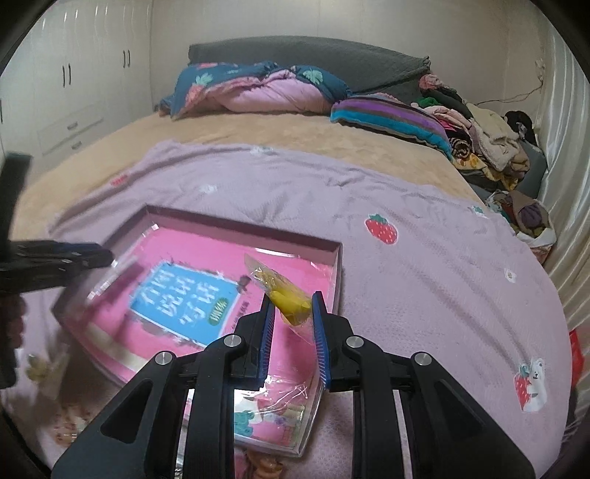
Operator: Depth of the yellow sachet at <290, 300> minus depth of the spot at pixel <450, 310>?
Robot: About -98 mm.
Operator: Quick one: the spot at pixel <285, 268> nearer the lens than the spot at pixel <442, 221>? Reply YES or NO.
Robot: YES.
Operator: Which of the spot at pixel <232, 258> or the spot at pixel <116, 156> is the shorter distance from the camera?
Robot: The spot at pixel <232, 258>.
